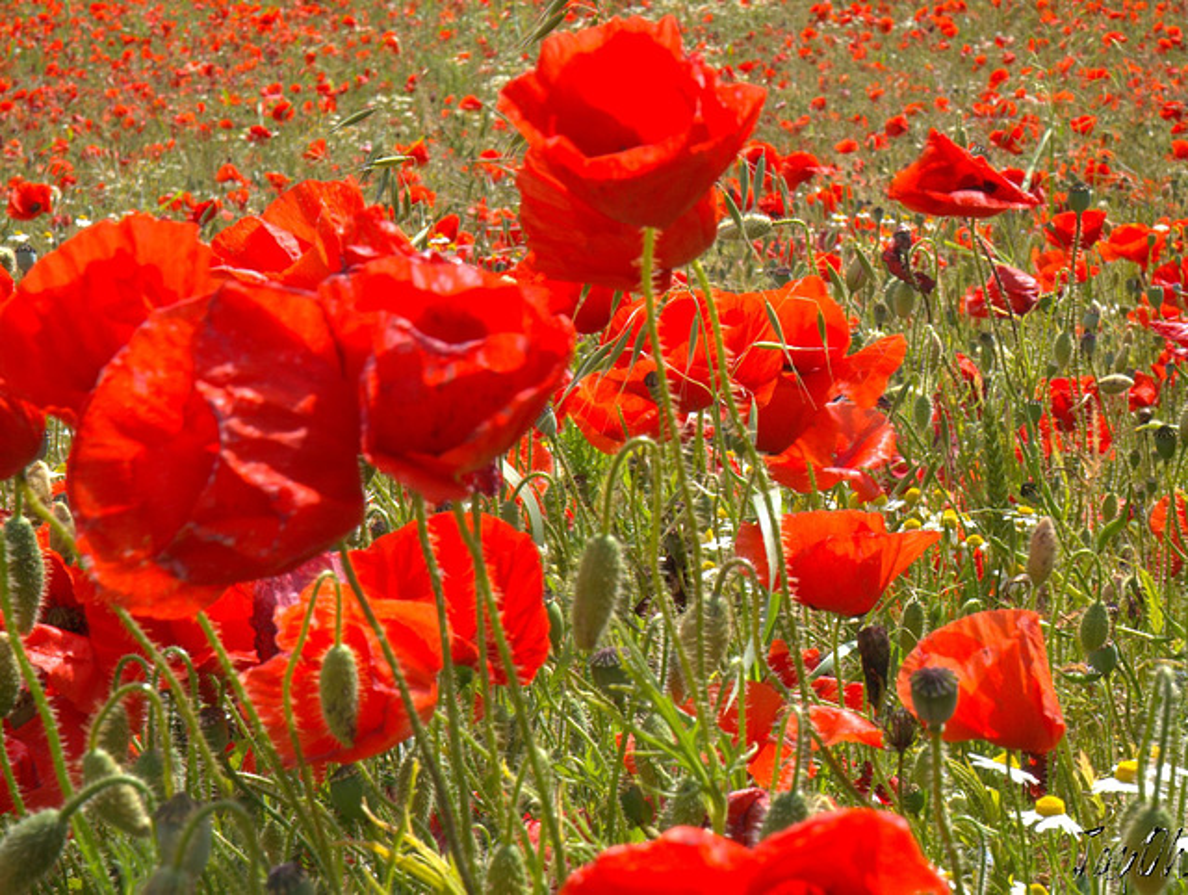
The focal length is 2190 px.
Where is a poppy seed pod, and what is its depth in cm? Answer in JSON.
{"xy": [596, 589], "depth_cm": 40.8}
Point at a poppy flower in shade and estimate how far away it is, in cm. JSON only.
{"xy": [216, 450], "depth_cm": 37.0}
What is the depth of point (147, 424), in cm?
36.6
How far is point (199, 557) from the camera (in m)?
0.357
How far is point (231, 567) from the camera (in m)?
0.357
